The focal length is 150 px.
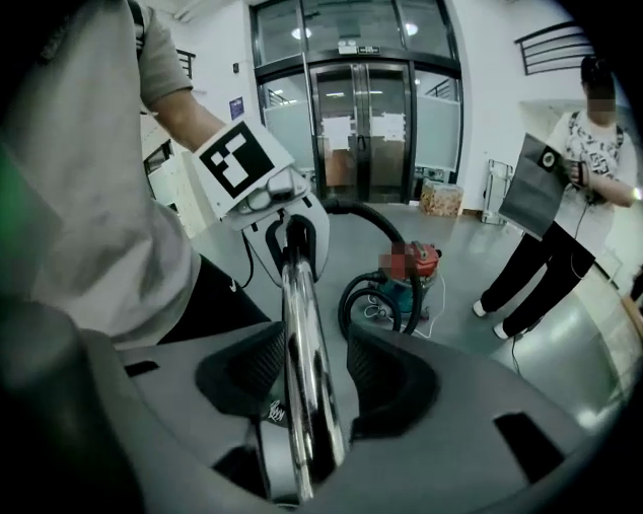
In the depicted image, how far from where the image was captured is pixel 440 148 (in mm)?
1985

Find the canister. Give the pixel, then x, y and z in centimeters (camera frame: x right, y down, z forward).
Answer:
[422, 266], at (51.4, 5.0, 70.5)

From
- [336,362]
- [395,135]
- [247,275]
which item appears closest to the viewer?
[336,362]

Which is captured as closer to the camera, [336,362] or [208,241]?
[336,362]

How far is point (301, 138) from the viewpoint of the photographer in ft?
7.722

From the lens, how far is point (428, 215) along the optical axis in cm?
224.7

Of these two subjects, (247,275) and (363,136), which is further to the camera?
(363,136)

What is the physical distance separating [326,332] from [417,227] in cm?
187.8

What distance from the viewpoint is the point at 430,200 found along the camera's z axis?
84.53 inches

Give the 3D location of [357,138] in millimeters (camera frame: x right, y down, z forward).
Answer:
(636, -2034, 2196)

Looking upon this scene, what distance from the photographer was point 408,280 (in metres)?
0.738

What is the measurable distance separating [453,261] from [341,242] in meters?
1.246

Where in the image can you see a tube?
(300, 342)

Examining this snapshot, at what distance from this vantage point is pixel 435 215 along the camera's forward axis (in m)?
2.252

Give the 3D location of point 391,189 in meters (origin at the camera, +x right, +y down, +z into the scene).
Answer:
(1.341, -1.273, 2.609)

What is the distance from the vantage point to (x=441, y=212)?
220.4 centimetres

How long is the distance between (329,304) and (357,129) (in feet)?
9.063

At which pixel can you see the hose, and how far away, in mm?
[351, 301], 862 mm

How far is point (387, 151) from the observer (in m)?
2.227

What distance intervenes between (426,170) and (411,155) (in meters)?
0.448
